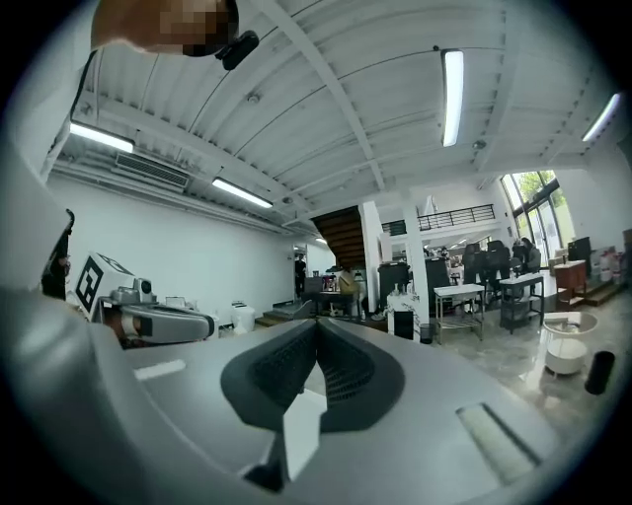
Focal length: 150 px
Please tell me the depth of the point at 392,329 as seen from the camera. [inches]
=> I'd estimate 73.5 inches.
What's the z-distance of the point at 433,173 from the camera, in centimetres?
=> Maybe 215.0 centimetres.
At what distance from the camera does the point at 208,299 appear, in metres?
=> The depth is 2.763 metres.
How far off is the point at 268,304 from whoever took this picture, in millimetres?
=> 4057 millimetres, roughly.
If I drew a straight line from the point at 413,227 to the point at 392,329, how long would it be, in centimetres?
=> Estimated: 173.4 centimetres.
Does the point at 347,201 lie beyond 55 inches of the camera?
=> Yes
